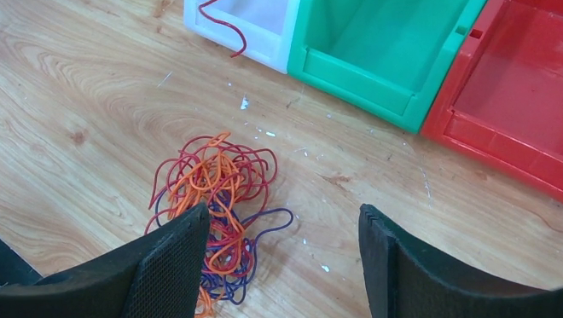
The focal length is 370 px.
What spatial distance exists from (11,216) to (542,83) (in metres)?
0.493

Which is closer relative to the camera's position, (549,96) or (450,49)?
(450,49)

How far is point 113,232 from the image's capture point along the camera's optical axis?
33.0cm

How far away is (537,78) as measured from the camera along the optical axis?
29.3 cm

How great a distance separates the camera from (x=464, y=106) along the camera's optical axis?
0.298 m

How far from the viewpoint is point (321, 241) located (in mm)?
287

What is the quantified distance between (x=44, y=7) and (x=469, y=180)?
51.2 cm

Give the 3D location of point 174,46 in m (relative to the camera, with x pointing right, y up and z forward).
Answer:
(-0.112, 0.118, 0.393)

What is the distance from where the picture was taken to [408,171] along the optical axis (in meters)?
0.292

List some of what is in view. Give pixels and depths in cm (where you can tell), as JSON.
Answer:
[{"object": "cables", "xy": [217, 181]}, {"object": "white bin", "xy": [269, 2], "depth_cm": 38.4}, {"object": "desk", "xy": [52, 91], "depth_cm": 40.7}]

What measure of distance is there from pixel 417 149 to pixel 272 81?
0.484 ft

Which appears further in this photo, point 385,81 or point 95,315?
point 385,81

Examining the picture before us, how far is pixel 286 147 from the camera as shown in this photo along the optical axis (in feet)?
1.061

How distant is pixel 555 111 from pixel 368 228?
9.94 inches

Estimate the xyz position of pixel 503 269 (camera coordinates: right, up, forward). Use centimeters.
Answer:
(15.9, -7.9, 25.2)

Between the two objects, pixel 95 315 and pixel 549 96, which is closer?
pixel 95 315

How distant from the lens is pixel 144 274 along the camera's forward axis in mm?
87

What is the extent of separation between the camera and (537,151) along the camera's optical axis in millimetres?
232
